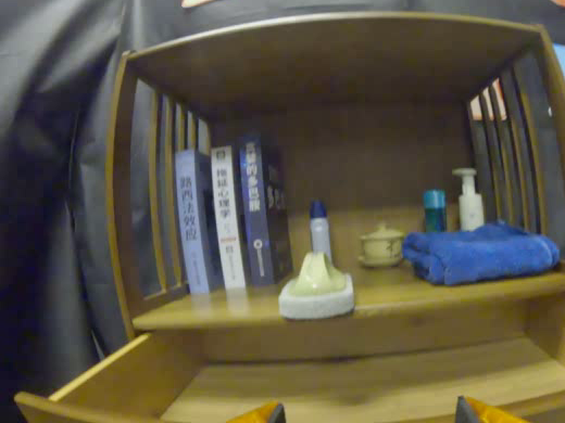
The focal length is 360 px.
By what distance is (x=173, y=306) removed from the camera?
1.463 feet

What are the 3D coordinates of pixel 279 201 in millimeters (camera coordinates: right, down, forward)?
(-6, -22, 655)

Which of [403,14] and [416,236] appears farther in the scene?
[416,236]

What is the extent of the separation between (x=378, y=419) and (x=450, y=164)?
0.586 meters

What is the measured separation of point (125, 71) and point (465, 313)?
596 mm

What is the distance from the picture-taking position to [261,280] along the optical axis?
543mm

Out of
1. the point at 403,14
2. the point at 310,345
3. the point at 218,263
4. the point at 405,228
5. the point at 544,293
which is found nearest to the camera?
the point at 544,293

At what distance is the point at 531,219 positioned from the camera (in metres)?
0.437

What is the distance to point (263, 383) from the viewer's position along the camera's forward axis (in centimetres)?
40.7

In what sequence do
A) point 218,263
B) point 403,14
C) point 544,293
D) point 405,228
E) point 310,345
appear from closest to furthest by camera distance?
point 544,293 → point 403,14 → point 310,345 → point 218,263 → point 405,228

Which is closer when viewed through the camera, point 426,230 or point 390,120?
point 426,230

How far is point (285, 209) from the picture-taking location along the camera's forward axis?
0.690 m

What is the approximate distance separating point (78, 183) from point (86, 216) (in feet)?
0.305

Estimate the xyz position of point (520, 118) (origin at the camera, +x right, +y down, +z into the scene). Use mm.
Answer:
(360, -191, 459)

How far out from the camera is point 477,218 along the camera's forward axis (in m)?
0.569

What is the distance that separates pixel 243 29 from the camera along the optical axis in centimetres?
40.2

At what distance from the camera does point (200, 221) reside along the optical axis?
554 mm

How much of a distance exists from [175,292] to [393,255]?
13.95 inches

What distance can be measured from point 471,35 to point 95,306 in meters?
0.906

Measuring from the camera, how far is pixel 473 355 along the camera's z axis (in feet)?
1.260

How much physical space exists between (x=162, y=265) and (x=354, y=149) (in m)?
0.446

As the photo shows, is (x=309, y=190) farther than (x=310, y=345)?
Yes

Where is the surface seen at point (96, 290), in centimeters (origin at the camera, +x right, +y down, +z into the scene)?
(-43.2, 17.3, 70.8)
